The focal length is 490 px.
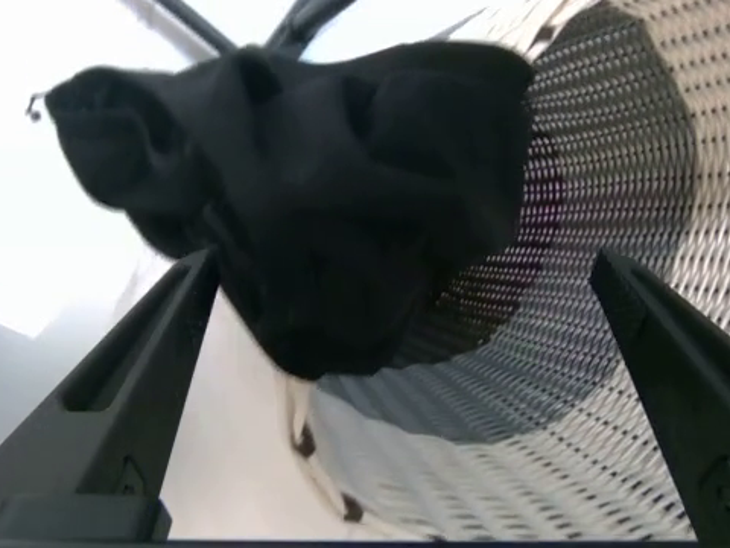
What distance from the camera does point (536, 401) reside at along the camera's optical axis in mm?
448

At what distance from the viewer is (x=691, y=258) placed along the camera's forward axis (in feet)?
1.576

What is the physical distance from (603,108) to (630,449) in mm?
355

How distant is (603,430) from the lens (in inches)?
15.39

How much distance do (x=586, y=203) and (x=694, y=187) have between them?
0.390 feet

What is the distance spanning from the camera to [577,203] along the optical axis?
60.4 cm

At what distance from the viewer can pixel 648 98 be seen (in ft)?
1.603

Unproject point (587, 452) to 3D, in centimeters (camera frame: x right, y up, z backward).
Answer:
(17.0, -13.6, -37.2)

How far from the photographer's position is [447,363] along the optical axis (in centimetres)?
54.8

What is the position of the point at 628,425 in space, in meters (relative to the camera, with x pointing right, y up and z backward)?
(0.210, -0.121, -0.388)

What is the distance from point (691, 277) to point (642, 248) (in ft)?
0.221

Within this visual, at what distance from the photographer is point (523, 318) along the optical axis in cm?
58.3

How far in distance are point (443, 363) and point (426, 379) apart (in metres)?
0.051

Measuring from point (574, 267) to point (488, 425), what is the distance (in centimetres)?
25.5

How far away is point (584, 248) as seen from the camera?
57.3cm

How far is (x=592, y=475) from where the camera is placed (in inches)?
13.75

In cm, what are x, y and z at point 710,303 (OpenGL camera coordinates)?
(31.4, -2.7, -44.1)
